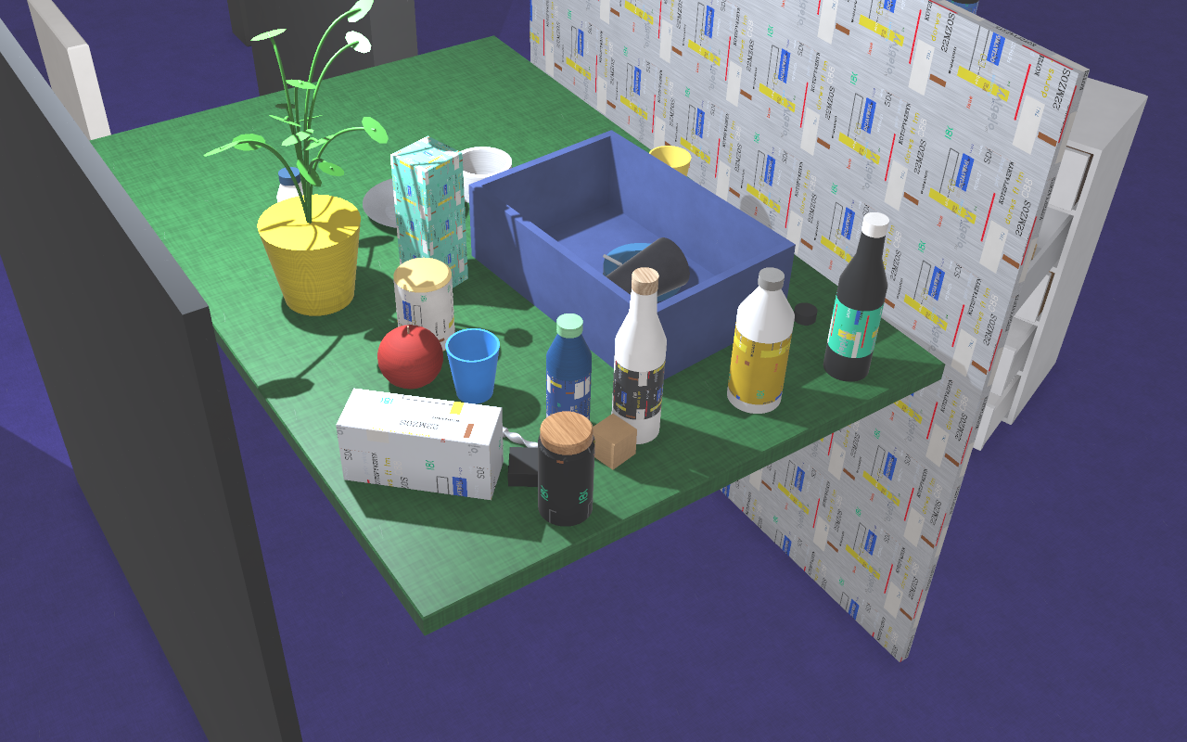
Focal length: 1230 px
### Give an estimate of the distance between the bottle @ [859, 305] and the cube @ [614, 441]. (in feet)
A string stretched from the bottle @ [859, 305] to the cube @ [614, 441] would measure 1.2 feet.

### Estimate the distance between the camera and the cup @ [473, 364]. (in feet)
The estimated depth of the cup @ [473, 364] from the camera is 4.9 feet.

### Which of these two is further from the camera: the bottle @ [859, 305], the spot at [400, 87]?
Between the spot at [400, 87] and the bottle @ [859, 305], the one that lies farther from the camera is the spot at [400, 87].

